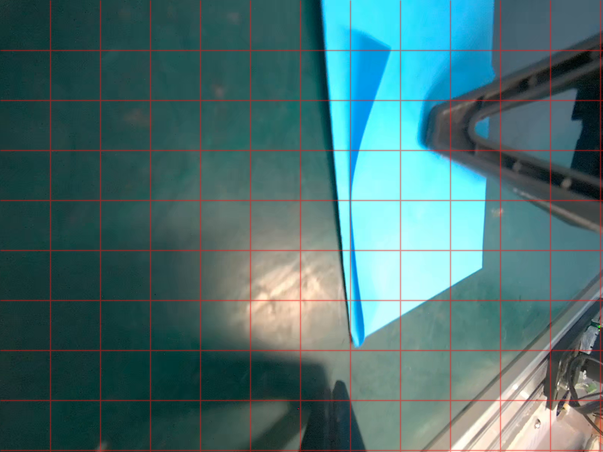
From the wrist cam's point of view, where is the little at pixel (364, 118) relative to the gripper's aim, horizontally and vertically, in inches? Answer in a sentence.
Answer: Move 0 inches to the right and 3 inches up to align with the little at pixel (364, 118).
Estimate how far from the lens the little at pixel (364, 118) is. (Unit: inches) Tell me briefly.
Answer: Roughly 3 inches.
